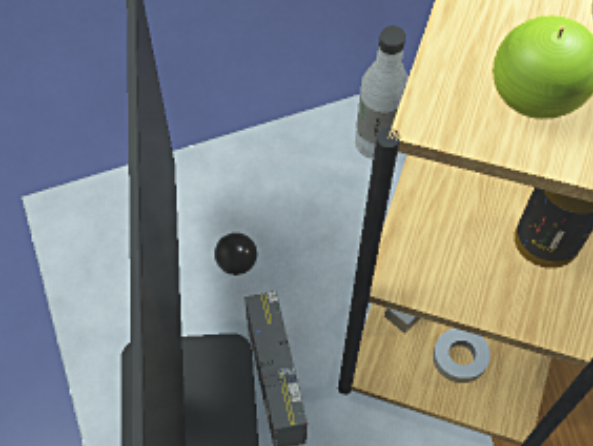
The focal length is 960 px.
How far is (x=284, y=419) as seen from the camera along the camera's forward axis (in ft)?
3.617

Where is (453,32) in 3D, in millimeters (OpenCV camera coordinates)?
(116, -143, 756)

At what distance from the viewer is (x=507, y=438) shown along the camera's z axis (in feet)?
3.859

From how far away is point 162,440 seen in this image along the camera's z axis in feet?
2.679

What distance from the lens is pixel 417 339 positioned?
1229mm

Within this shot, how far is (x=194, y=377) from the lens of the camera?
1.206 meters

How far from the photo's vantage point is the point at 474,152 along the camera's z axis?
706 millimetres

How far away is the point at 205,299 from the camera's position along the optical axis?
1.268 m

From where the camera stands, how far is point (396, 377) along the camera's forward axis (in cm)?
120.5

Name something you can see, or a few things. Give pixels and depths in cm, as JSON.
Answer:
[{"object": "box", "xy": [276, 371], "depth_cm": 113.0}]
